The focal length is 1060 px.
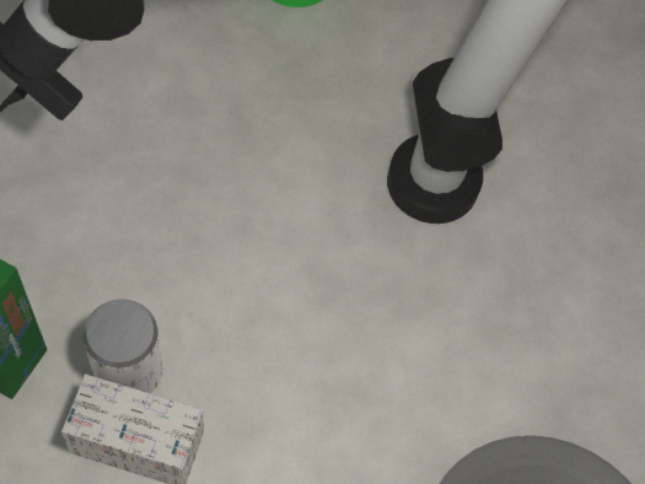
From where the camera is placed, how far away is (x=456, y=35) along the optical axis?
4.550 feet

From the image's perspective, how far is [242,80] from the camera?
1.32 m

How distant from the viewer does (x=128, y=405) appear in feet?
3.40

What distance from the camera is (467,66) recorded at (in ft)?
3.44

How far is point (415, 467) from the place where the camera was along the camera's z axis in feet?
3.64

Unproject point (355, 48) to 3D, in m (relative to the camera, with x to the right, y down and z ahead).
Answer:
(0.042, -0.247, 1.363)

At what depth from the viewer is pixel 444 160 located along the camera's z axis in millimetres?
1140

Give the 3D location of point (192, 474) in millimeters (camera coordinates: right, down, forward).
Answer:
(-135, 241, 1084)

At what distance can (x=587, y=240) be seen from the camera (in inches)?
49.57

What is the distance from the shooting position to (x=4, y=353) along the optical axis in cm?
102.3

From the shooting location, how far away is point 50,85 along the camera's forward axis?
3.297ft
